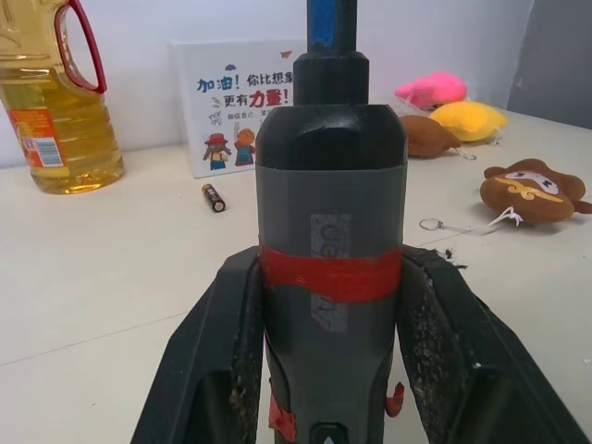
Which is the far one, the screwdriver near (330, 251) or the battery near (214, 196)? The battery
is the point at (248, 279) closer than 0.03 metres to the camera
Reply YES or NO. NO
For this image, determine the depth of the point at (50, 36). 0.364 metres
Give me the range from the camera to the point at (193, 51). 0.381 metres
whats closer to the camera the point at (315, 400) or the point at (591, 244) The point at (315, 400)
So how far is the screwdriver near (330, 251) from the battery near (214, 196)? 0.311 metres
